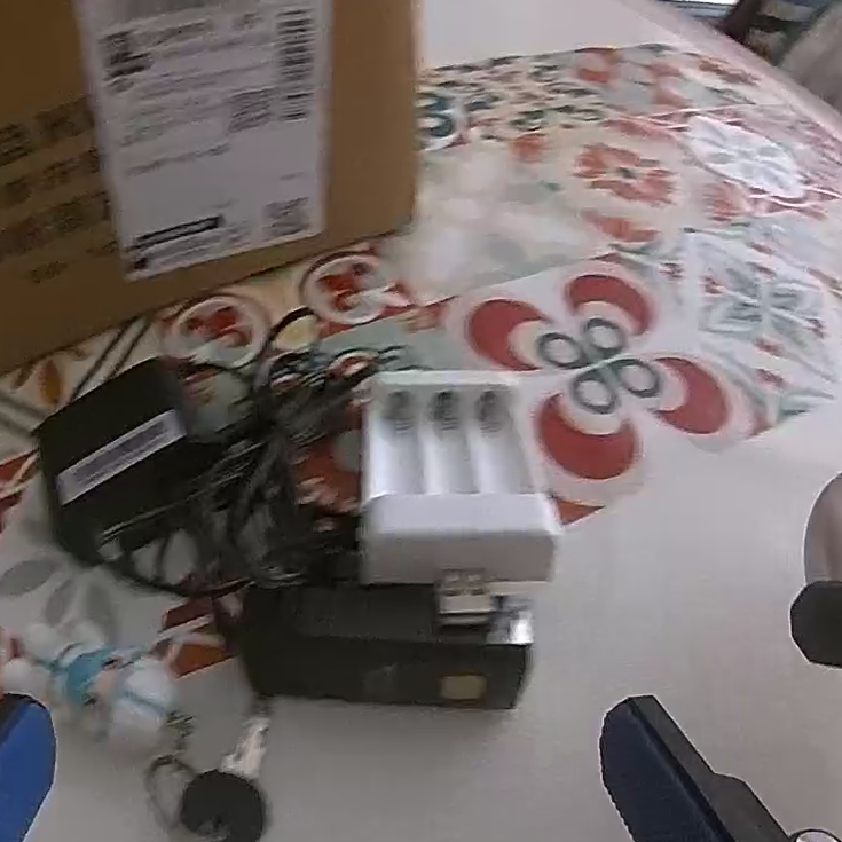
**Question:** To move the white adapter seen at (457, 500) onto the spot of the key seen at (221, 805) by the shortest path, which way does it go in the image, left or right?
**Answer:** left

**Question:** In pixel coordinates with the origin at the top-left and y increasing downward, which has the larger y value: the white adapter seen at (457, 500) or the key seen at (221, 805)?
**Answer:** the key

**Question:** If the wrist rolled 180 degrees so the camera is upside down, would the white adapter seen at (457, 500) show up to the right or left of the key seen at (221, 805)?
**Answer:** left

